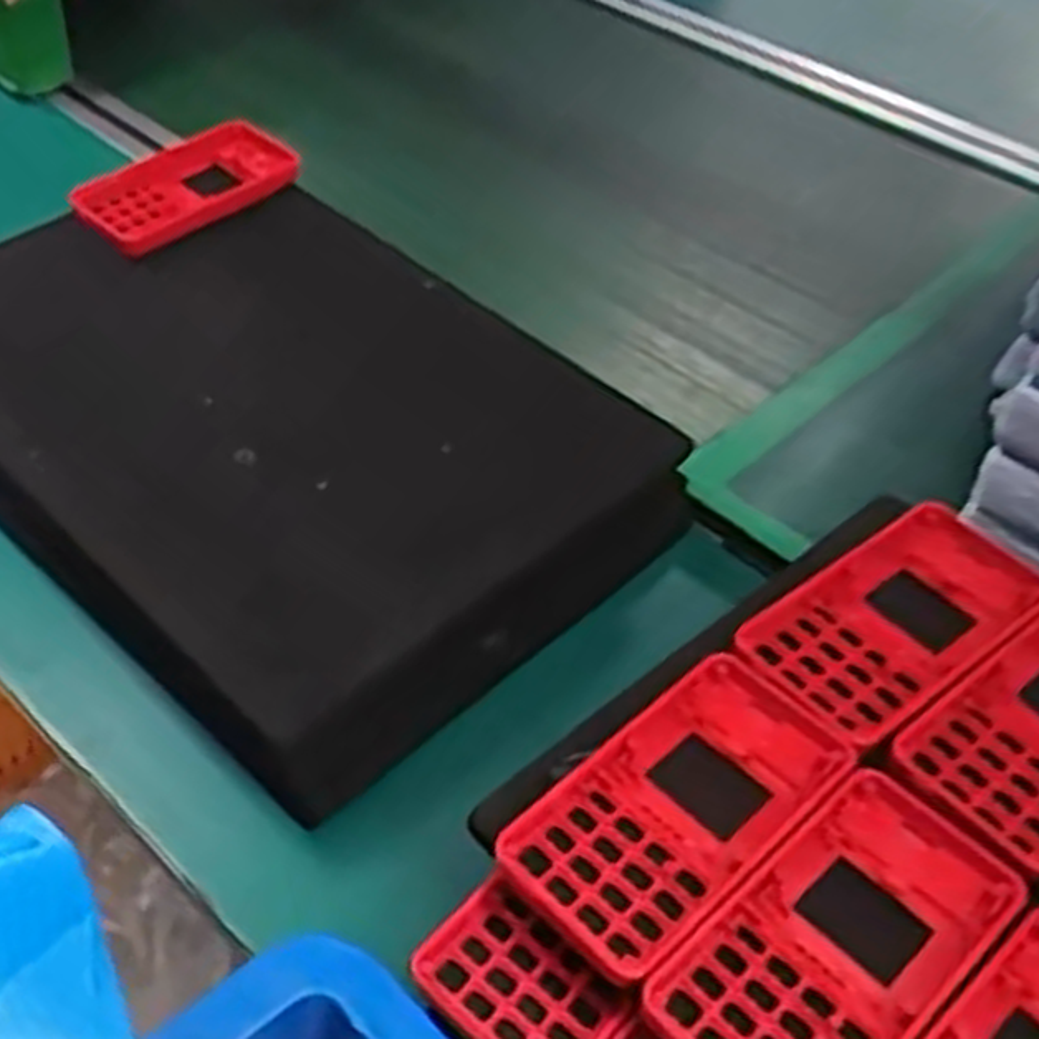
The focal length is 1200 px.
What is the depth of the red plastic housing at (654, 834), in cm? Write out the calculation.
Edge pixels: (780, 692), (553, 924)
Physical size ≈ 11.2 cm
Size in the image = √((780 − 553)² + (924 − 692)²) = 325 px
Depth = focal length × physical size / size in the image = 1200 × 11.2 / 325 = 41.4 cm
